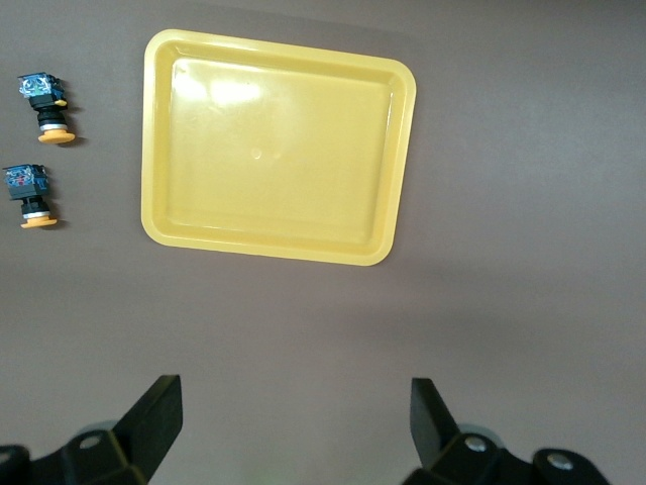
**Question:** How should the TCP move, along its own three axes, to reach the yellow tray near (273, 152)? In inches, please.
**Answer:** 2.2 inches to the left, 5.5 inches up and 14.9 inches forward, gripper frame.

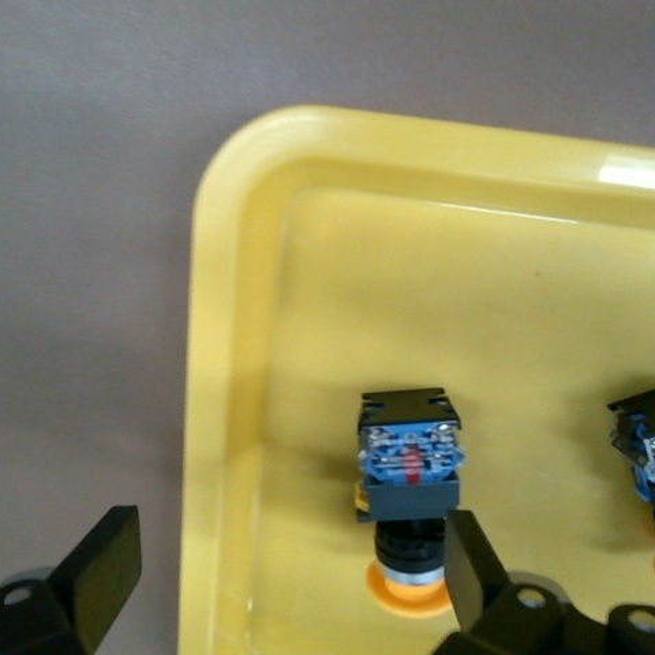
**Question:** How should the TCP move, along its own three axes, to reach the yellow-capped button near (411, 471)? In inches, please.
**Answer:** 1.5 inches to the right, 0.3 inches up and 0.8 inches forward, gripper frame.

